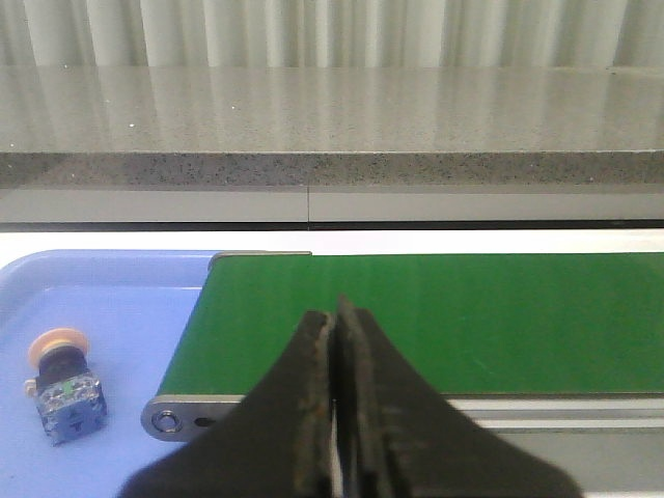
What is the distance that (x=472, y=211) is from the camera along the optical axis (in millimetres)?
602

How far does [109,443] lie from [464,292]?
0.25m

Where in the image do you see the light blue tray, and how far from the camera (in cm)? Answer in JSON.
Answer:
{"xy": [114, 302], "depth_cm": 46.0}

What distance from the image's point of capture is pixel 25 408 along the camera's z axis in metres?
0.35

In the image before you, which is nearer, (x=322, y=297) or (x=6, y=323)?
(x=322, y=297)

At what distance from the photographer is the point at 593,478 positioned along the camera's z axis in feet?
0.96

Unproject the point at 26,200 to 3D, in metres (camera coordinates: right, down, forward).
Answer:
(-0.349, -0.029, 0.585)

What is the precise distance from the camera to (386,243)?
0.57 meters

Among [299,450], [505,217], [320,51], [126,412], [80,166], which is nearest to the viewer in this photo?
[299,450]

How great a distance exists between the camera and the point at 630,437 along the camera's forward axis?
0.911 feet

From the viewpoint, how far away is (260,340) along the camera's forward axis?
1.019ft

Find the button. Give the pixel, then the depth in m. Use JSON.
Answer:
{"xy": [62, 386], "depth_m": 0.327}

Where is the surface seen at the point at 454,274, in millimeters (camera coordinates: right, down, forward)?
(89, 35, 372)

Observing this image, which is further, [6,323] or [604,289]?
[6,323]

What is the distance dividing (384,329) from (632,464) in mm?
155

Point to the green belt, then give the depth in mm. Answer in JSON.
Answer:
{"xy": [435, 316], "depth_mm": 328}

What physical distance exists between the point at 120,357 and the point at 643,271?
39.8 centimetres

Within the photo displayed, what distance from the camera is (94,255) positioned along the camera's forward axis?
1.572 feet

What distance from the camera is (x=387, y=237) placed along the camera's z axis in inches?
22.89

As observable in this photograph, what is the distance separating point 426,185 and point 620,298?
10.30 inches
